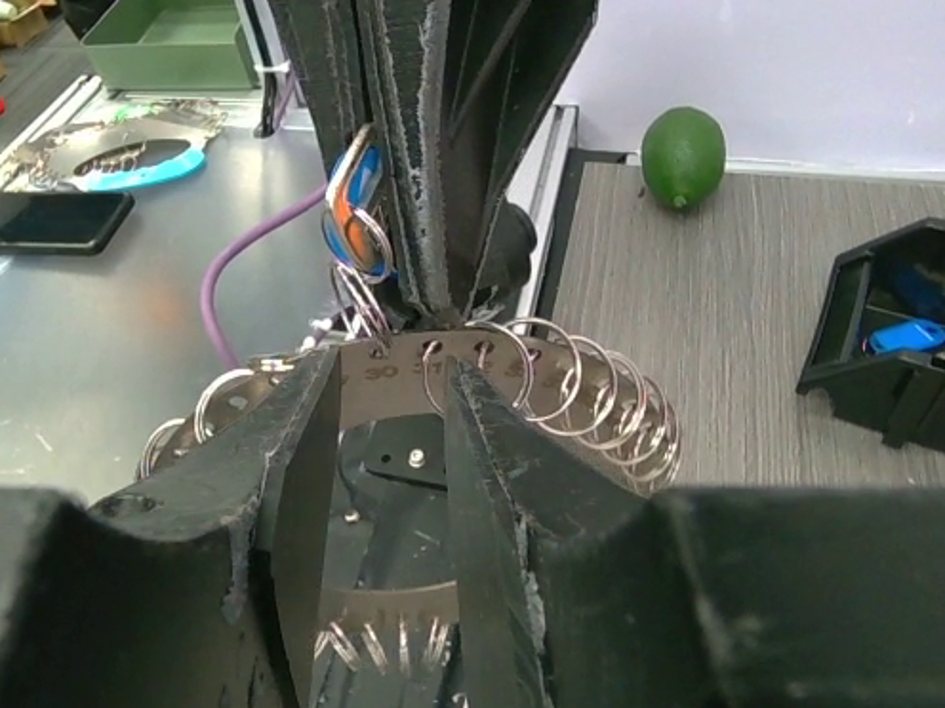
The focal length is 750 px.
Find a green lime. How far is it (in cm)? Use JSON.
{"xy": [686, 141], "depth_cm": 55.9}
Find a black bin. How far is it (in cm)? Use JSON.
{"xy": [940, 273], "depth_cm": 45.9}
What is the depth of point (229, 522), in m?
0.07
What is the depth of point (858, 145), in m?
0.65
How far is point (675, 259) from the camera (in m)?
0.56
